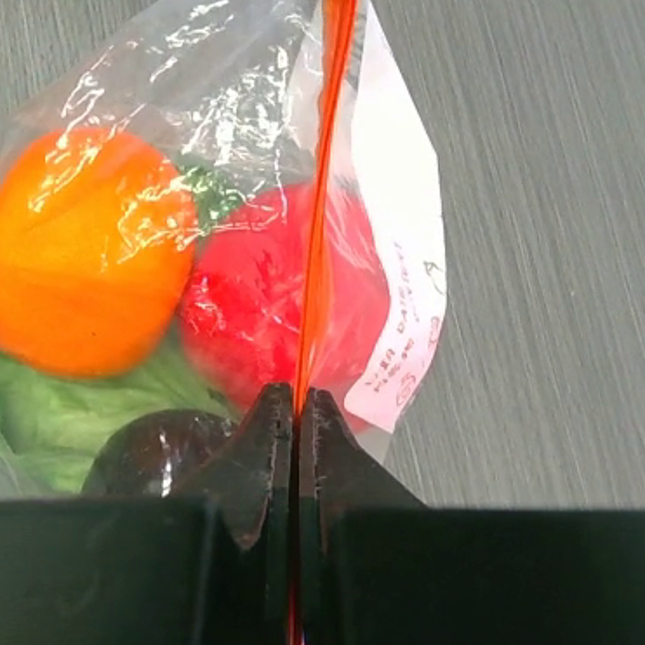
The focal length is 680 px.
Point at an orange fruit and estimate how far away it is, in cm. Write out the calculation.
Location: (91, 226)
Edge pixels: (54, 372), (119, 132)
Apparent size = sqrt((119 - 54)^2 + (372 - 132)^2) = 249 px
Real size: about 6.8 cm
Distance from the camera = focal length * real size / apparent size = 680 * 6.8 / 249 = 18.6 cm
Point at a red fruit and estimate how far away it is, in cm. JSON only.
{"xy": [242, 301], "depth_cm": 17.8}
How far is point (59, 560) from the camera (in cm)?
3.3
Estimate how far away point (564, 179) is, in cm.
48.5
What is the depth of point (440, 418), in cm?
39.4
